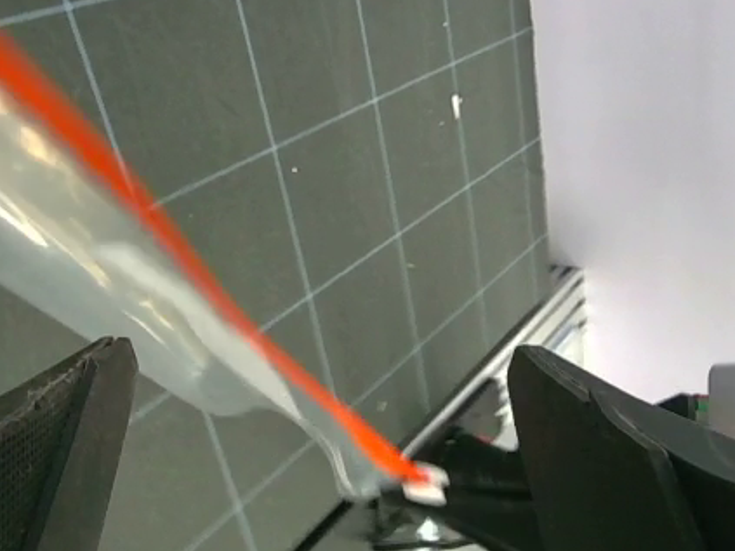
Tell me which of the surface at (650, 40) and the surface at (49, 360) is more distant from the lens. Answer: surface at (650, 40)
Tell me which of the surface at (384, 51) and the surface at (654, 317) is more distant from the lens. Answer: surface at (654, 317)
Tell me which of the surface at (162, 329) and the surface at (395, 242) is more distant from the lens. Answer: surface at (395, 242)
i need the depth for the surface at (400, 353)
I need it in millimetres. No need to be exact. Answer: 577
